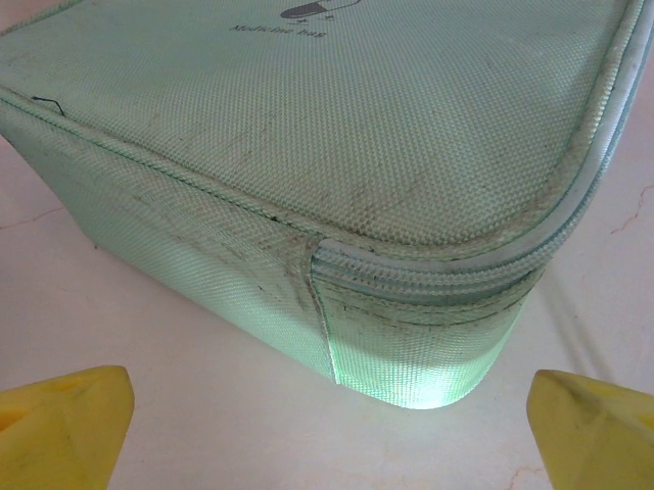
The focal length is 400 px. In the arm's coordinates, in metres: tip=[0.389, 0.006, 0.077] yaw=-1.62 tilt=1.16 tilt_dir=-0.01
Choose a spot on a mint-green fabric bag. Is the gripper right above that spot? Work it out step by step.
Mint-green fabric bag: at (337, 133)
Spot straight below the gripper: (346, 452)
Offset right in the picture ≈ 0.004 m
Offset up in the picture ≈ 0.064 m
Picture right, in the arm's axes = (cos(yaw), sin(yaw)) = (cos(-1.62), sin(-1.62)) = (-0.049, -0.999)
Picture up, in the arm's axes = (-sin(yaw), cos(yaw)) = (0.999, -0.049)
Move = offset right * picture right + offset up * picture up = 0.004 * (-0.049, -0.999) + 0.064 * (0.999, -0.049) = (0.064, -0.007) m
Goal = tip + move = (0.389, 0.006) + (0.064, -0.007) = (0.453, -0.001) m
Length of the move = sqrt(0.064^2 + (-0.007)^2) = 0.064 m
Lined up (within 0.02 m)? 0.064 >= 0.02, so no
